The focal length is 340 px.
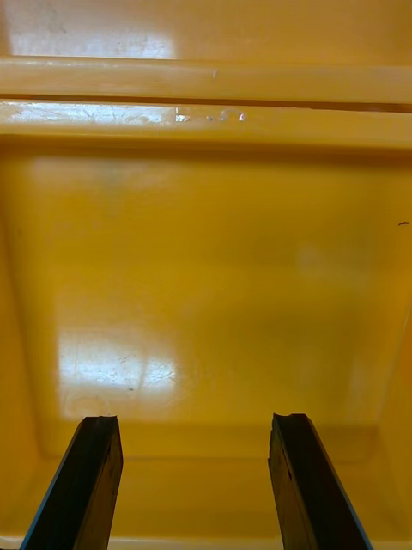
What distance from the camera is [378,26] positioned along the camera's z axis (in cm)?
19.5

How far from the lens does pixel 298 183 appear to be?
224mm

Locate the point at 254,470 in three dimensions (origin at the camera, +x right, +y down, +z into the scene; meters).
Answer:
(0.050, 0.181, 0.298)

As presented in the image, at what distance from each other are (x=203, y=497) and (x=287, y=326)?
6.32 inches

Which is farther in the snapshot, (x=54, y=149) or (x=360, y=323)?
(x=360, y=323)

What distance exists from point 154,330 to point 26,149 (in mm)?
154

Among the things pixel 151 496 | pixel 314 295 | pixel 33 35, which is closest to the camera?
pixel 33 35

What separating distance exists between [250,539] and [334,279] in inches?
8.12

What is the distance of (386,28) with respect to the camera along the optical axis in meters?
0.195

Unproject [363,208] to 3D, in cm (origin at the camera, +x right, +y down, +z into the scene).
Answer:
(11.4, -4.0, 23.0)

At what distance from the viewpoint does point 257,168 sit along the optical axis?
220 millimetres

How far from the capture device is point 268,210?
230mm

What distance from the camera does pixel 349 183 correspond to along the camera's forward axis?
0.225 metres

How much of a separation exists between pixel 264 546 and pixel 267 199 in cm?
25.9

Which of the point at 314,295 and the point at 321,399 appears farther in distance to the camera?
the point at 321,399

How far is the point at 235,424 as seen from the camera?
0.292m

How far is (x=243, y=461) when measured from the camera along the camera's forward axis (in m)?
0.304

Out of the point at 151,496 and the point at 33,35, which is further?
the point at 151,496

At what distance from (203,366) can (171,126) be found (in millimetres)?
187

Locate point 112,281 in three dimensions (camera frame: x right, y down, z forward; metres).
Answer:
(-0.062, 0.011, 0.247)

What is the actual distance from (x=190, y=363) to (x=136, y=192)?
0.139 meters

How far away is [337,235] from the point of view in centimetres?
23.6

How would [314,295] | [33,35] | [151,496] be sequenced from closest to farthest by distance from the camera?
[33,35], [314,295], [151,496]
